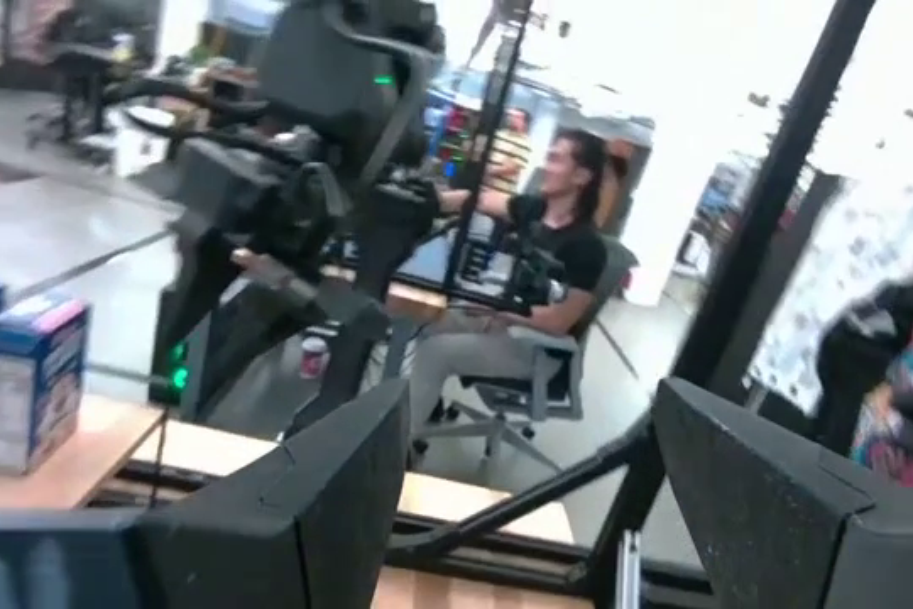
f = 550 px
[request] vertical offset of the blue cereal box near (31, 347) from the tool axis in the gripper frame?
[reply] Down 0.103 m.
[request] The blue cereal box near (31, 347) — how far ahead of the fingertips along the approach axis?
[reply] 0.258 m.
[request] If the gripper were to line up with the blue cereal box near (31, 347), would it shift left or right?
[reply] Left.
